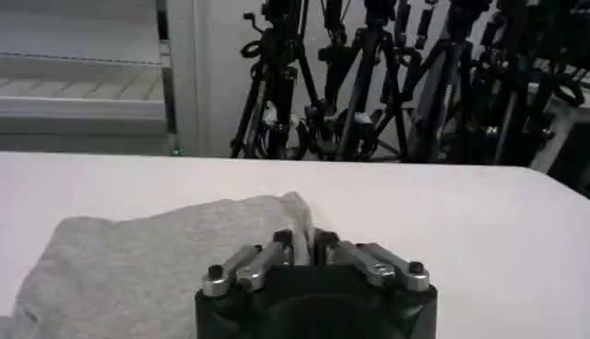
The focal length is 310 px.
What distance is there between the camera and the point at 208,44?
3.644 feet

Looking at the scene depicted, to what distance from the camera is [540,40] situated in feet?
3.000

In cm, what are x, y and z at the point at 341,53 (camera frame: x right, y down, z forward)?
(11.9, -33.5, 84.1)

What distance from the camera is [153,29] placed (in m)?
0.872

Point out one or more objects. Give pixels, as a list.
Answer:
- sleeve cloth [138, 258]

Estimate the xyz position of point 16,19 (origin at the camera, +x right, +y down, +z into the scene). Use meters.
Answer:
(-0.742, -0.409, 0.798)

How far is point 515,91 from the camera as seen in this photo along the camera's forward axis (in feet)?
3.130

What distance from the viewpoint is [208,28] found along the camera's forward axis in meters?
1.082

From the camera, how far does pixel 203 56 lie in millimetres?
1116

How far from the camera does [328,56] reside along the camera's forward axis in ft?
2.754

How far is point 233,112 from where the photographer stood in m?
1.244

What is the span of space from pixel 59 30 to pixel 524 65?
1352 mm
